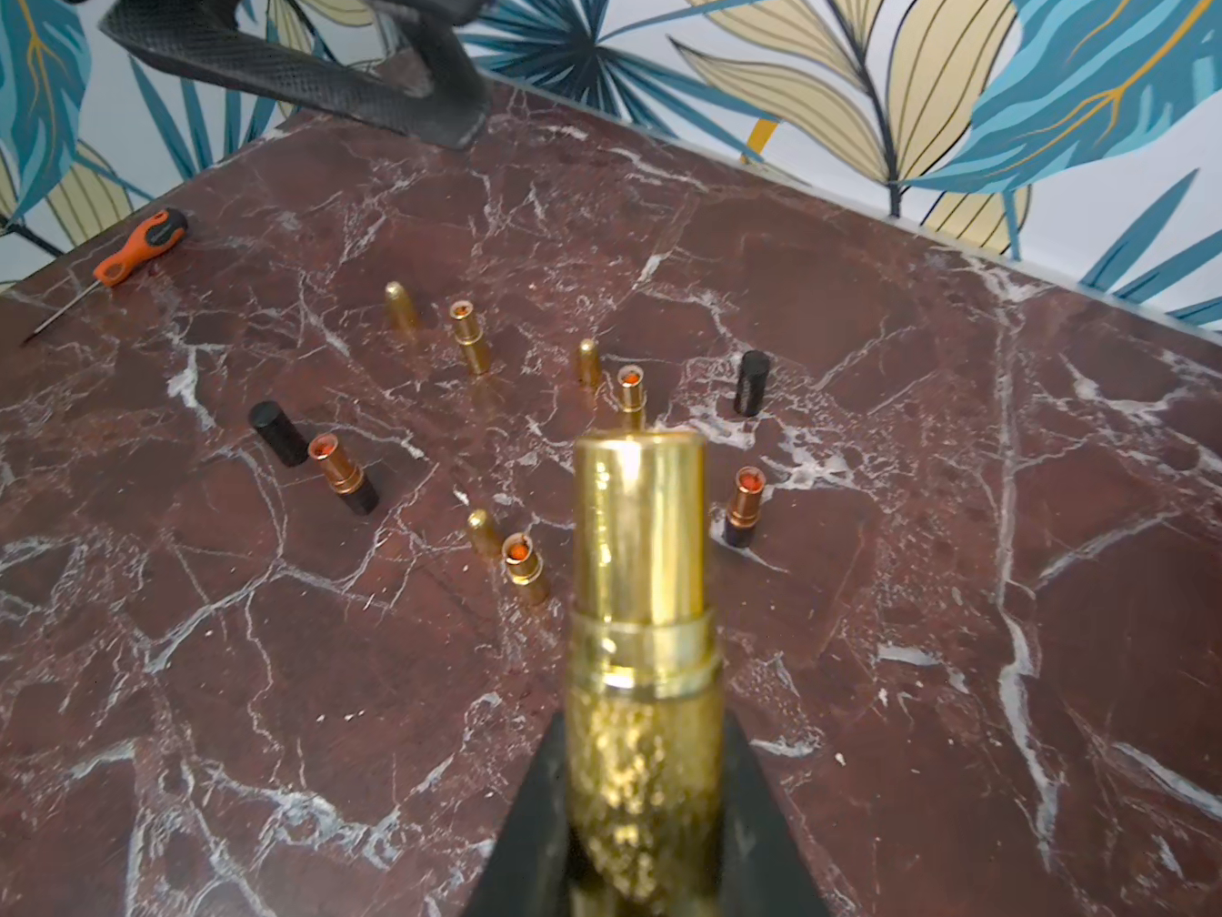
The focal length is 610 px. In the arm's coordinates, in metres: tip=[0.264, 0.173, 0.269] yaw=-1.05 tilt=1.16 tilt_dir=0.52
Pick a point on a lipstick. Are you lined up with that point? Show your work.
Lipstick: at (644, 592)
Going straight down, the gripper lands at: (641, 742)
Error right in the picture ≈ 0.000 m
Error up in the picture ≈ 0.007 m
Picture right, in the arm's axes = (cos(yaw), sin(yaw)) = (cos(-1.05), sin(-1.05)) = (0.498, -0.867)
Picture up, in the arm's axes = (-sin(yaw), cos(yaw)) = (0.867, 0.498)
Move = error right × picture right + error up × picture up = 0.000 × (0.498, -0.867) + 0.007 × (0.867, 0.498) = (0.006, 0.003) m
Goal = tip + move = (0.264, 0.173) + (0.006, 0.003) = (0.270, 0.176) m
Length of the move = √(0.006² + 0.003²) = 0.007 m
Lined up (within 0.02 m)? 0.007 < 0.02, so yes
